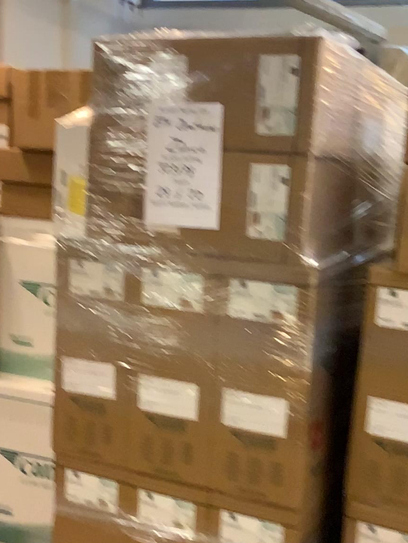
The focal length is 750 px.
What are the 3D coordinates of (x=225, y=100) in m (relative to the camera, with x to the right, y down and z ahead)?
(0.05, -0.41, 1.82)

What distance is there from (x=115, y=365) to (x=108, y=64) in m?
0.78

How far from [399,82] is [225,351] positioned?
0.78m

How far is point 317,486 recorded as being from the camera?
6.94ft

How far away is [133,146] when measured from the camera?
1.95 meters

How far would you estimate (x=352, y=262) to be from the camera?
2.04m

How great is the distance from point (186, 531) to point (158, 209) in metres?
0.88

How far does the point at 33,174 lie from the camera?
271 cm

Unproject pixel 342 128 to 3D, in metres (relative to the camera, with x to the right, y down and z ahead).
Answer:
(0.37, -0.38, 2.00)

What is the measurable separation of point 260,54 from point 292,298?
1.90 ft

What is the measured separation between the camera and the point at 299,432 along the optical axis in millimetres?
1870

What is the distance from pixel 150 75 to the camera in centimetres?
191

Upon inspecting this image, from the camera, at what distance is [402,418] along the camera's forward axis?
1852 mm

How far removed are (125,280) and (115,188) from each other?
0.24m

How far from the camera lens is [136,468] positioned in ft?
6.76

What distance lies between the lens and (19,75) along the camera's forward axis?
2.66m

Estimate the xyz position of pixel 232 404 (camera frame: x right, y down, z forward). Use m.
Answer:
(0.07, 0.34, 1.90)
